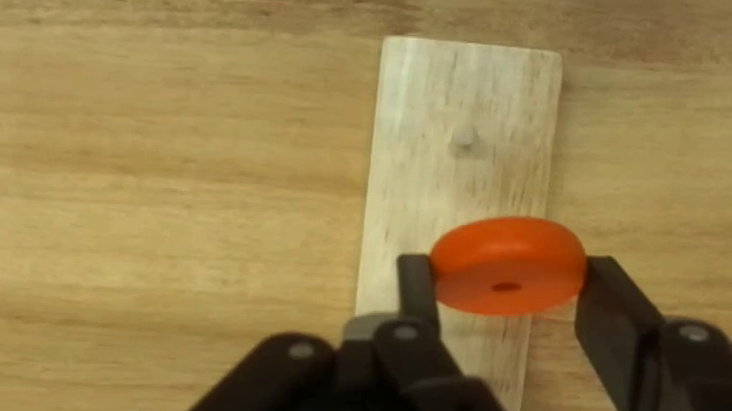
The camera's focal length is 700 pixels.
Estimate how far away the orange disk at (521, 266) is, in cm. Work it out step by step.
True size ~ 3.5 cm
Endpoints: (432, 266), (585, 266)
Size in pixels = 585 - 432 = 153 px
Depth = focal length * true size / size in pixels = 700 * 3.5 / 153 = 16.0 cm
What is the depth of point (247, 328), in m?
0.222
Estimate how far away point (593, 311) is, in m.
0.157
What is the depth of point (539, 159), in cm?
20.9
